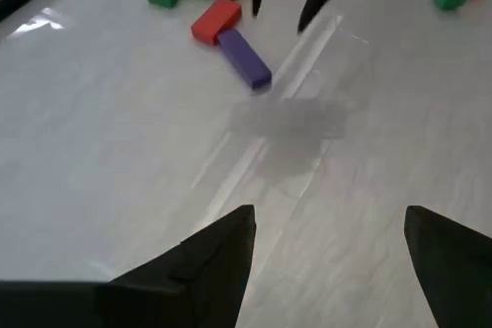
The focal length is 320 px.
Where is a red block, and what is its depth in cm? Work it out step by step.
Position in the image: (219, 18)
Endpoints: (206, 10), (226, 29)
Size in pixels = √((226 − 206)² + (29 − 10)²) = 28 px
Physical size ≈ 3.2 cm
Depth = focal length × physical size / size in pixels = 320 × 3.2 / 28 = 36.6 cm
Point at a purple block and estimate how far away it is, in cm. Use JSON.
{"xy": [252, 68], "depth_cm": 33.6}
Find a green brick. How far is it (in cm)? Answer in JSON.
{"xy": [451, 2], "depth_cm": 40.7}
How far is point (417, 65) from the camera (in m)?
0.373
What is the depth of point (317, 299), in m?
0.263
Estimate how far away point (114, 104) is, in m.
0.322
